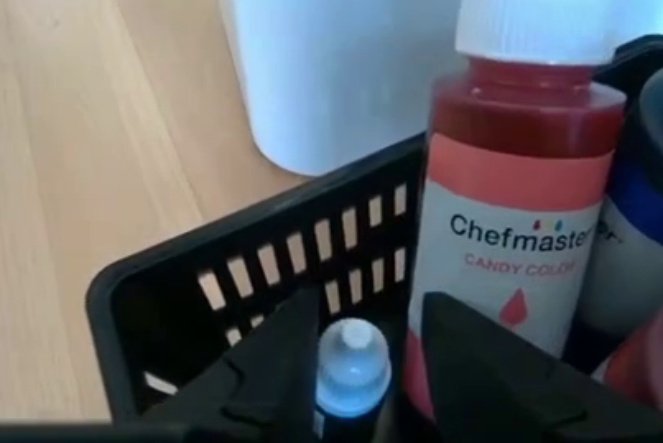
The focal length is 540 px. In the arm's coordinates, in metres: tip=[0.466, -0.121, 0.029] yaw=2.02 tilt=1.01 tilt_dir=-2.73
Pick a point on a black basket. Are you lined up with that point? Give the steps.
Black basket: pixel (227, 302)
Where the gripper would land if lowered straight down: (375, 319)
Error right in the picture ≈ -0.032 m
Error up in the picture ≈ 0.007 m
Picture right, in the arm's axes = (cos(yaw), sin(yaw)) = (cos(2.02), sin(2.02)) = (-0.434, 0.901)
Picture up, in the arm's axes = (-sin(yaw), cos(yaw)) = (-0.901, -0.434)
Move = error right × picture right + error up × picture up = -0.032 × (-0.434, 0.901) + 0.007 × (-0.901, -0.434) = (0.008, -0.032) m
Target = tip + move = (0.466, -0.121) + (0.008, -0.032) = (0.474, -0.153) m
Distance to move = √(0.008² + (-0.032)²) = 0.033 m
Lined up (within 0.02 m)? 0.033 ≥ 0.02, so no
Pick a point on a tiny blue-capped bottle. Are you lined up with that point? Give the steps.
Tiny blue-capped bottle: pixel (352, 363)
Where the gripper would land if lowered straight down: (375, 319)
Error right in the picture ≈ -0.005 m
Error up in the picture ≈ -0.009 m
Picture right, in the arm's axes = (cos(yaw), sin(yaw)) = (cos(2.02), sin(2.02)) = (-0.434, 0.901)
Picture up, in the arm's axes = (-sin(yaw), cos(yaw)) = (-0.901, -0.434)
Move = error right × picture right + error up × picture up = -0.005 × (-0.434, 0.901) + (-0.009) × (-0.901, -0.434) = (0.010, -0.001) m
Target = tip + move = (0.466, -0.121) + (0.010, -0.001) = (0.476, -0.122) m
Distance to move = √(0.010² + (-0.001)²) = 0.010 m
Lined up (within 0.02 m)? 0.010 < 0.02, so yes
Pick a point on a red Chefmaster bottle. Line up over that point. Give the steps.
Red Chefmaster bottle: pixel (510, 178)
Where the gripper would land if lowered straight down: (375, 319)
Error right in the picture ≈ 0.020 m
Error up in the picture ≈ 0.012 m
Picture right, in the arm's axes = (cos(yaw), sin(yaw)) = (cos(2.02), sin(2.02)) = (-0.434, 0.901)
Picture up, in the arm's axes = (-sin(yaw), cos(yaw)) = (-0.901, -0.434)
Move = error right × picture right + error up × picture up = 0.020 × (-0.434, 0.901) + 0.012 × (-0.901, -0.434) = (-0.019, 0.013) m
Target = tip + move = (0.466, -0.121) + (-0.019, 0.013) = (0.447, -0.108) m
Distance to move = √((-0.019)² + 0.013²) = 0.023 m
Already lined up (within 0.02 m)? 0.023 ≥ 0.02, so no
